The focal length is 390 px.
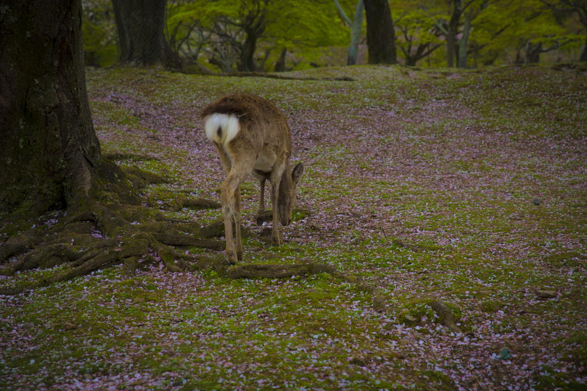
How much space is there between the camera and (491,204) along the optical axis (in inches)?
359

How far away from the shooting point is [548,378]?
3.39m

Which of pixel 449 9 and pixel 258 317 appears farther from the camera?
pixel 449 9

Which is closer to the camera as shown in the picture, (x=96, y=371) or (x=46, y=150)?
(x=96, y=371)

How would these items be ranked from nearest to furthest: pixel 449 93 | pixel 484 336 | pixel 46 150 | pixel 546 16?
pixel 484 336 → pixel 46 150 → pixel 449 93 → pixel 546 16

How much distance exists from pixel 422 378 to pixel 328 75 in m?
22.2

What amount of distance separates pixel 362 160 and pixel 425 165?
2062 millimetres

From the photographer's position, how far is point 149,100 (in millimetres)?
18016

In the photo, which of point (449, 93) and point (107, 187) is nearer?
point (107, 187)

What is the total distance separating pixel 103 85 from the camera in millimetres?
19109

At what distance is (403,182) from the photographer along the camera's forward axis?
11.2 meters

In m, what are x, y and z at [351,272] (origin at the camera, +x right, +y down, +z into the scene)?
(0.88, 1.16, 5.93)

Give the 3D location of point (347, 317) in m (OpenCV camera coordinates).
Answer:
(0.61, 1.38, 4.45)

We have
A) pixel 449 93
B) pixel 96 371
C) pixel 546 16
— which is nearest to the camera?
pixel 96 371

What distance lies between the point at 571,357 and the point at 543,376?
37cm

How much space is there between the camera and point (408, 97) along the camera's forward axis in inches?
765

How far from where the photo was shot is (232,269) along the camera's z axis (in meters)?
5.63

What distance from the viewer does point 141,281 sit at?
529cm

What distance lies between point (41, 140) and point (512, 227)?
28.1 feet

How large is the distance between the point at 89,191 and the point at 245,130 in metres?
3.04

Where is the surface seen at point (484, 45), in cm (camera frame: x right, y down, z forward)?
(1947, -1527, 3994)

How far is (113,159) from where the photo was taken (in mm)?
10453

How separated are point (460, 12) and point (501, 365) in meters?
30.4
